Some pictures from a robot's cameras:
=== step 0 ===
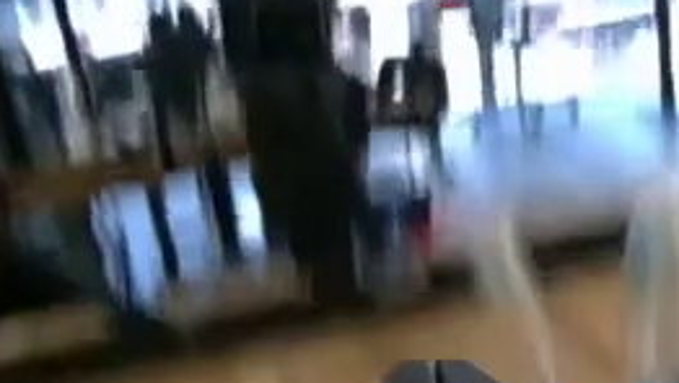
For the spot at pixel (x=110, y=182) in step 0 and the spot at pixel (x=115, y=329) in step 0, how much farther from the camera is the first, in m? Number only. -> 1.00
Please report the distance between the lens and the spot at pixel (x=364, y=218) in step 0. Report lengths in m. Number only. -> 0.70
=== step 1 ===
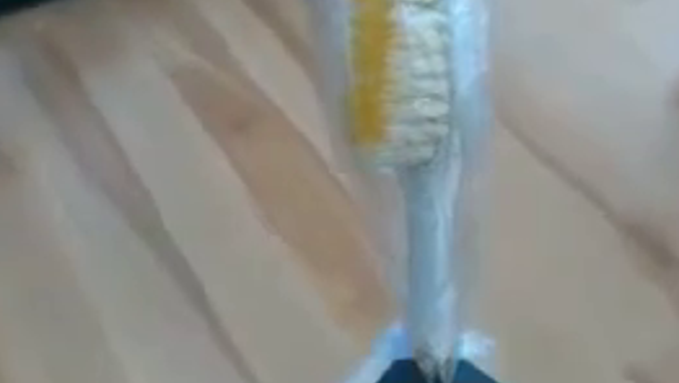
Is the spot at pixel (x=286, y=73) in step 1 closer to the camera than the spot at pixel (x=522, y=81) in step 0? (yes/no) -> Yes
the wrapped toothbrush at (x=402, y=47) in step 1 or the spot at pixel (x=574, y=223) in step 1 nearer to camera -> wrapped toothbrush at (x=402, y=47) in step 1
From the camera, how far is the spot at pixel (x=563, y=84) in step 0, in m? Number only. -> 4.39
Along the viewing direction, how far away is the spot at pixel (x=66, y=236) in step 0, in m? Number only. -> 1.69
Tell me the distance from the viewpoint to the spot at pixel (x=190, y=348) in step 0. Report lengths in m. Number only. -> 0.69
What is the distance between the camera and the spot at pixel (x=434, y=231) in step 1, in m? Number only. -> 0.10
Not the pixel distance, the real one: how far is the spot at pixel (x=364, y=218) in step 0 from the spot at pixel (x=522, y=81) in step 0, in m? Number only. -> 3.83
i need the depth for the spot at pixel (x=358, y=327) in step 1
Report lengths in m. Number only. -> 0.37
